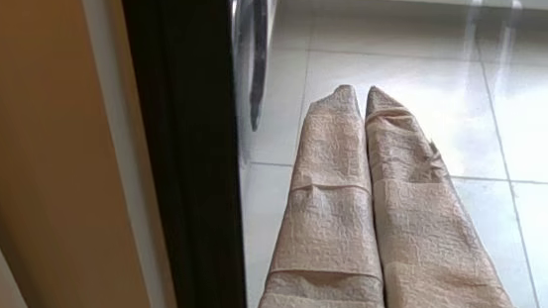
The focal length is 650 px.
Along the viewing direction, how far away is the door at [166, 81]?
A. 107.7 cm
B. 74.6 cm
B

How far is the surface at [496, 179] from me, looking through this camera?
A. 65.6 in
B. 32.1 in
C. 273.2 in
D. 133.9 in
A

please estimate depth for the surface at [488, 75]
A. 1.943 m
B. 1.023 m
A

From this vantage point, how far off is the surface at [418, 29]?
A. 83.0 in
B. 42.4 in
A

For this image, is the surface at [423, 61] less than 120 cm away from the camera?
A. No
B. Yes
A

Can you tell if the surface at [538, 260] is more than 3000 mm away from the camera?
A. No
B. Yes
A

